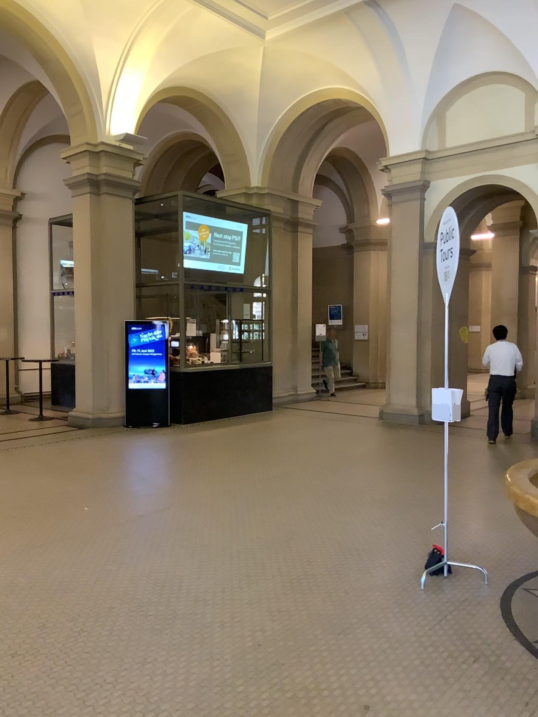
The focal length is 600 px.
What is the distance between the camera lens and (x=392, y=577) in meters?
3.91

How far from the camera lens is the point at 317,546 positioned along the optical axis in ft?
14.6

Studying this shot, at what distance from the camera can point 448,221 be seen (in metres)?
3.97

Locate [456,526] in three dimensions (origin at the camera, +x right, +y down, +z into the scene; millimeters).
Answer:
(1553, 1447, 4902)

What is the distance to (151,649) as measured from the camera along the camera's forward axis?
306cm

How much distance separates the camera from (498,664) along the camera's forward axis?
2941 mm

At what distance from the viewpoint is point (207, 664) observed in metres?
2.93

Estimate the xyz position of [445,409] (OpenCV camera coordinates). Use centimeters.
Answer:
(117, 38, 392)

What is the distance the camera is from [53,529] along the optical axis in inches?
187

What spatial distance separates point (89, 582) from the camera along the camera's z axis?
383 centimetres

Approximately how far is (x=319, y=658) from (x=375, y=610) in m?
0.61

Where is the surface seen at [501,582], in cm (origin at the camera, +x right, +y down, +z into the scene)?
(151, 150, 386)

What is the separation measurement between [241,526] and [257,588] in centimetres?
114

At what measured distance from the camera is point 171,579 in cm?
389

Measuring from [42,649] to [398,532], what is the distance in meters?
2.76
